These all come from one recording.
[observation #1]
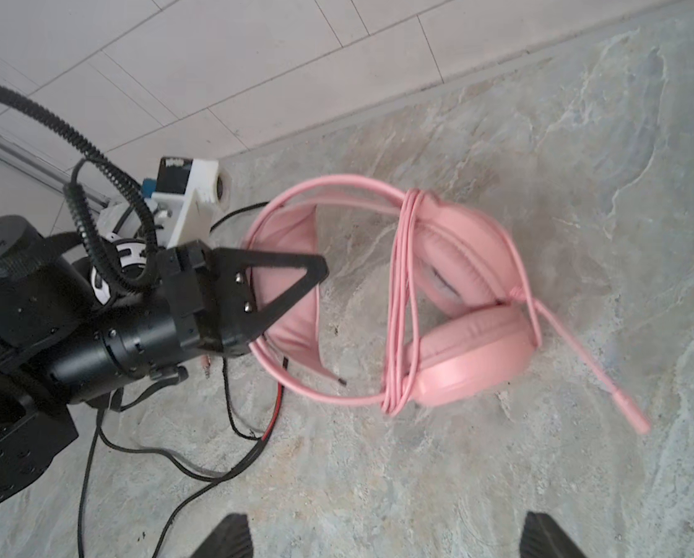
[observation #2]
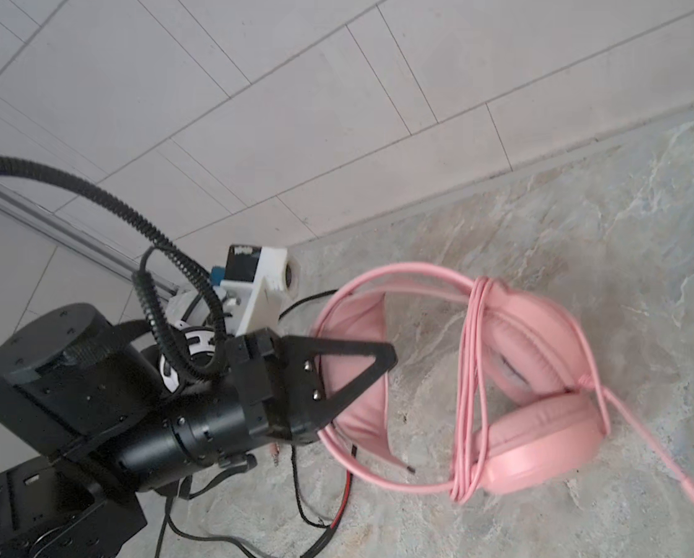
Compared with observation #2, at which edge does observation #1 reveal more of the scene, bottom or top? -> Bottom
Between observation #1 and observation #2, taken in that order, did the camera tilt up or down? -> Up
